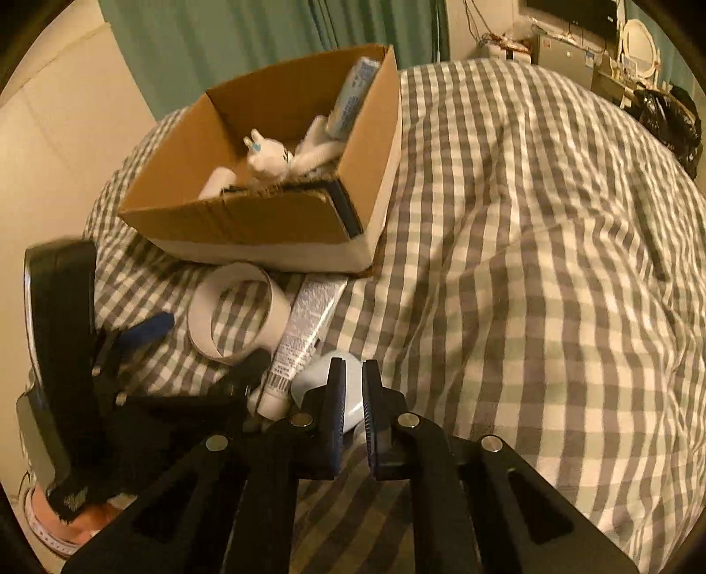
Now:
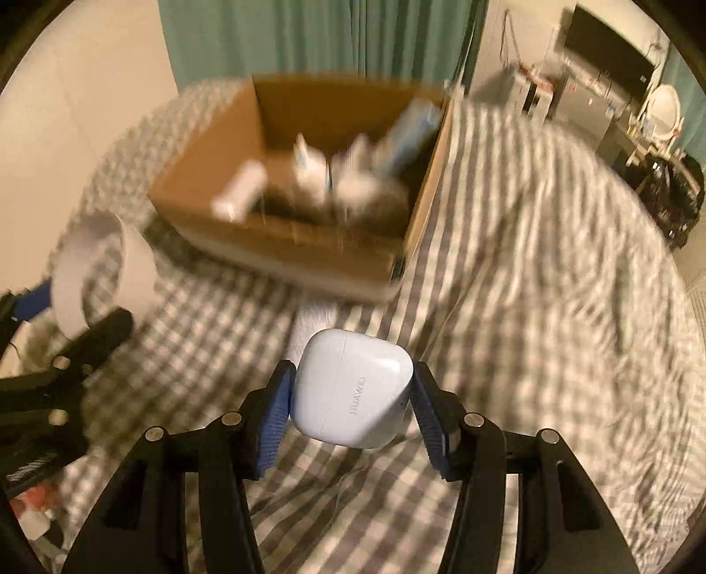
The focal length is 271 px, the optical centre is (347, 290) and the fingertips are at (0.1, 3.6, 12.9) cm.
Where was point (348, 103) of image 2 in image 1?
[297, 84]
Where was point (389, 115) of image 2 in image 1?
[337, 82]
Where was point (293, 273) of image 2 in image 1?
[253, 254]
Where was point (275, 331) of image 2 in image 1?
[255, 325]
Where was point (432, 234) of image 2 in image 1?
[411, 189]
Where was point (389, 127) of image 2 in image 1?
[338, 94]
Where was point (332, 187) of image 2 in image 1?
[291, 164]
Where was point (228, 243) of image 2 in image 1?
[190, 237]
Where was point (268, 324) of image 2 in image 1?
[246, 319]
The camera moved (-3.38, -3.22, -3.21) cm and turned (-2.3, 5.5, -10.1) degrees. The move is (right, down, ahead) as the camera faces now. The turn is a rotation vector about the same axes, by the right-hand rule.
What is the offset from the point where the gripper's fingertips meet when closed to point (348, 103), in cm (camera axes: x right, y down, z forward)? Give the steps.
Match in image 1: (297, 84)
Lens distortion: too large to triangulate
Depth ≈ 24.6 cm
Right of the camera ≈ 0.1 cm
Down from the camera ≈ -20.4 cm
Offset = (right, down, depth) - fingertips = (0.1, -20.4, 24.6) - (0.1, 3.6, 12.9) = (0.0, -24.0, 11.7) cm
Between the fingers? no
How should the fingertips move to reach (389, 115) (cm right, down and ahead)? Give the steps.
Match in image 1: (337, 82)
Lens distortion: too large to triangulate
Depth ≈ 24.6 cm
Right of the camera ≈ 4.6 cm
Down from the camera ≈ -19.0 cm
Offset = (right, down, depth) - fingertips = (4.6, -19.0, 24.6) - (0.1, 3.6, 12.9) = (4.5, -22.6, 11.7) cm
Between the fingers? no
